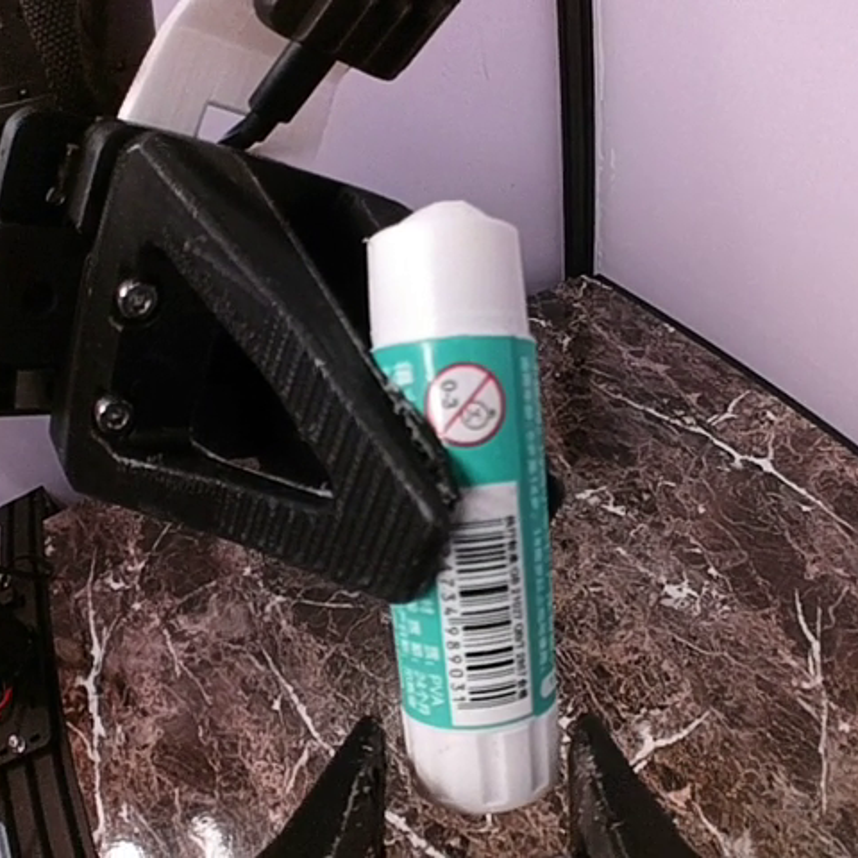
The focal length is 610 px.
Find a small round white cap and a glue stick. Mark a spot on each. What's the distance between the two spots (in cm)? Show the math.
Small round white cap: at (445, 269), depth ~ 7.5 cm
Glue stick: at (453, 344), depth ~ 7.4 cm
Offset across the image ~ 1.0 cm
Depth offset = 7.5 - 7.4 = 0.1 cm
Straight-line distance = sqrt(offset across the image**2 + depth offset**2) = sqrt(1.0**2 + 0.1**2) = 1.0 cm
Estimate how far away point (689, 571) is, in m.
0.436
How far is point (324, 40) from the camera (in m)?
0.095
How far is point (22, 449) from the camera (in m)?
0.533
